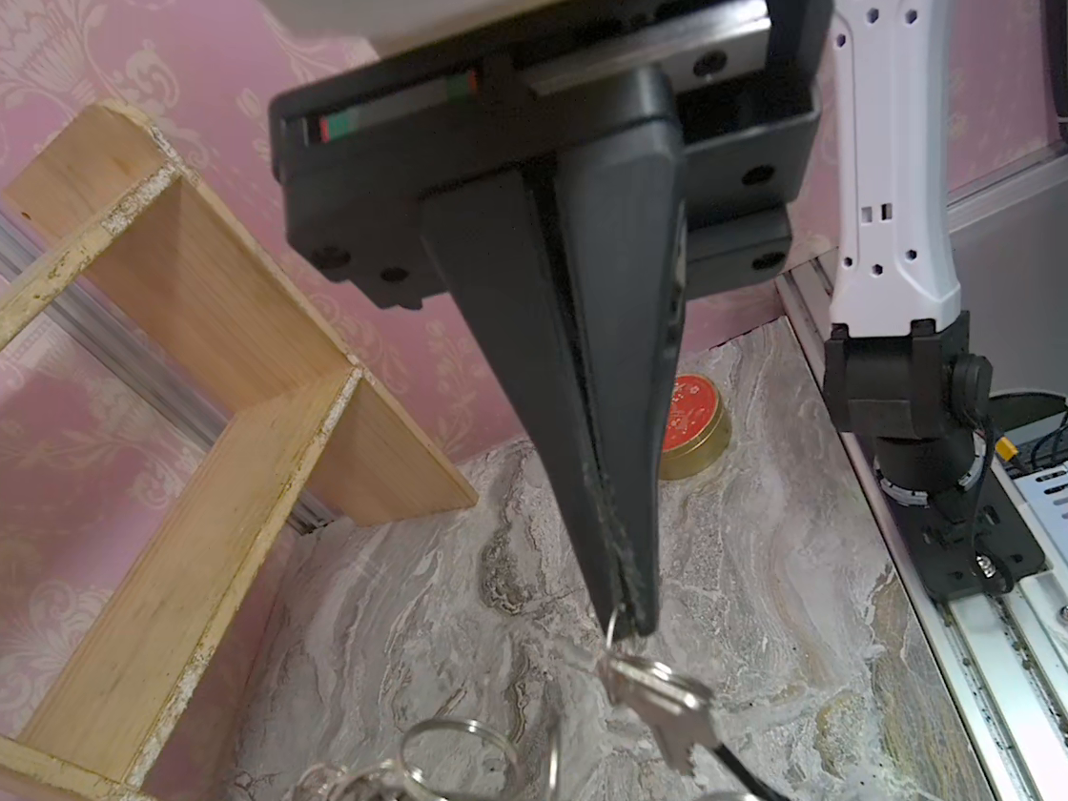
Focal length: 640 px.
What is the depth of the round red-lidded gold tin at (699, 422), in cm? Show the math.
True span ≈ 8.9 cm
Edges: (690, 475), (708, 380)
Span in the image = √((708 - 690)² + (475 - 380)²) = 97 px
Distance = focal length × true span / span in the image = 640 × 8.9 / 97 = 58.7 cm
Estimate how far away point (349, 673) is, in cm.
70.0
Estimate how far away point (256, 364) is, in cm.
66.4
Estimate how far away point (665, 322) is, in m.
0.11
